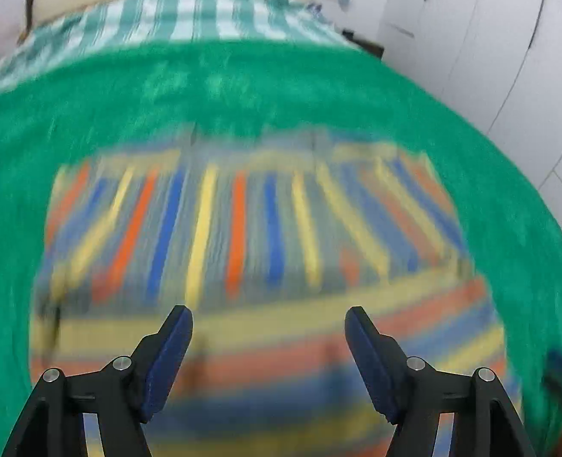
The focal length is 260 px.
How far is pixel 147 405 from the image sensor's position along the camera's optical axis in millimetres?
57

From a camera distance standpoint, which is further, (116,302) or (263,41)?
(263,41)

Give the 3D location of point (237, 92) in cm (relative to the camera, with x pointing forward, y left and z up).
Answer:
(35.3, 6.1, 20.1)

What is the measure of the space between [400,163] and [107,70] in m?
0.584

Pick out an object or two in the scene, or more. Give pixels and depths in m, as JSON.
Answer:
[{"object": "green blanket", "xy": [227, 86], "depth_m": 0.366}, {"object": "blurred striped sweater", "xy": [244, 232], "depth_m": 0.195}]

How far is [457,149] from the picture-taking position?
0.392 meters

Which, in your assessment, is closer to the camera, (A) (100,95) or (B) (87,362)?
(B) (87,362)

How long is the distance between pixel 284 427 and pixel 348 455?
4.4 cm

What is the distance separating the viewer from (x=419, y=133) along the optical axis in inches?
15.19

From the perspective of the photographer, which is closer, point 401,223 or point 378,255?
point 378,255

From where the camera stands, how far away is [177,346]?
0.088m

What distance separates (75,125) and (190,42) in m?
0.528

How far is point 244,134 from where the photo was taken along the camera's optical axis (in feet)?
0.913

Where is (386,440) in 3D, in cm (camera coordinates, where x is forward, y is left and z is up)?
(11.6, -6.8, -12.9)

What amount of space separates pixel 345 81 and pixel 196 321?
0.525 meters

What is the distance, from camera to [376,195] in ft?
0.811

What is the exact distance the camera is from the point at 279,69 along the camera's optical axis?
46.3 cm

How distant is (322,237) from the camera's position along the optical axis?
0.673ft
